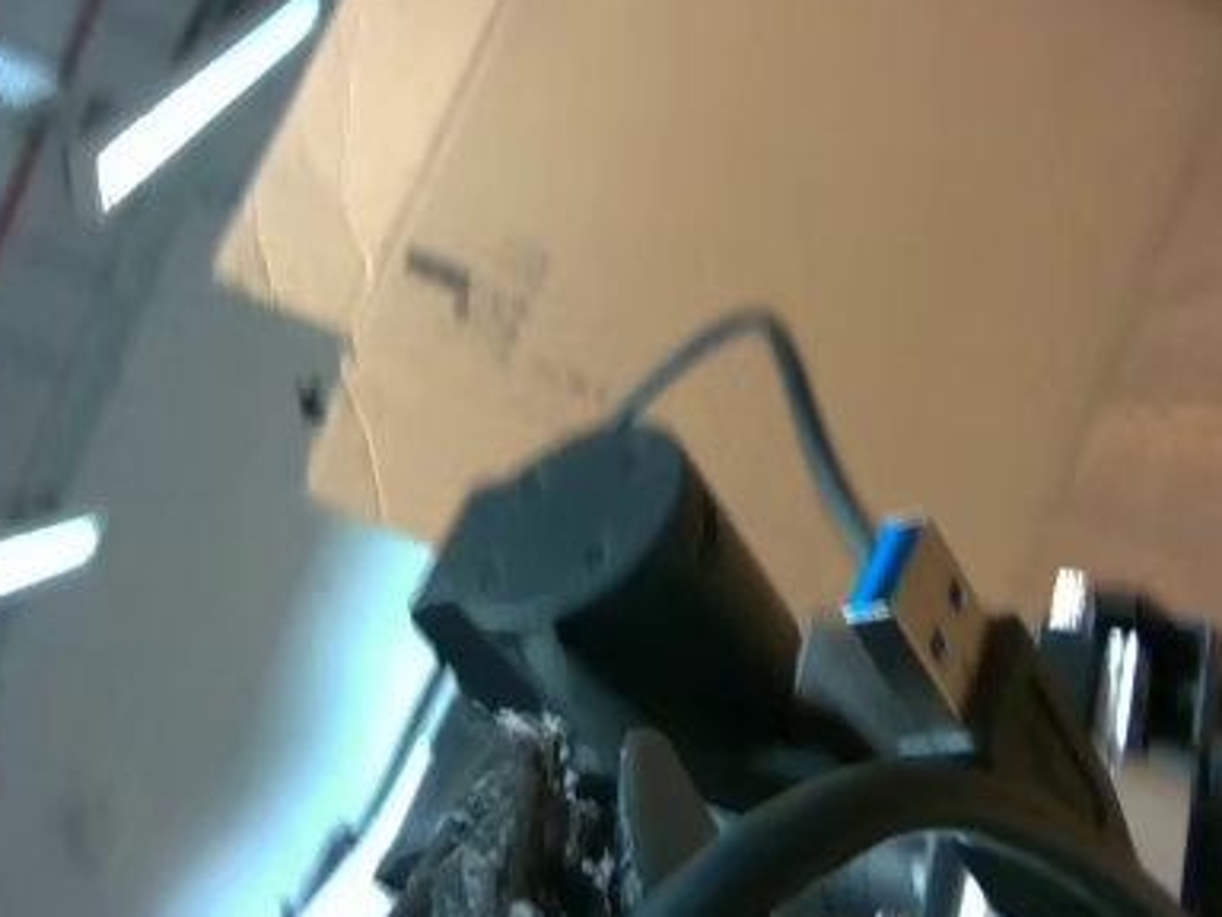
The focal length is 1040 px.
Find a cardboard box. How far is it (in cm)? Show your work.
Location: (778, 78)
Edges: (321, 45), (1101, 374)
Apparent span = √((1101 - 321)² + (374 - 45)²) = 847 px
True span ≈ 80.0 cm
Distance = focal length × true span / apparent span = 1040 × 80.0 / 847 = 98.2 cm
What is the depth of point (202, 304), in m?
3.495
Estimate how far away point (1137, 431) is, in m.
0.871
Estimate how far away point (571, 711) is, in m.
0.206
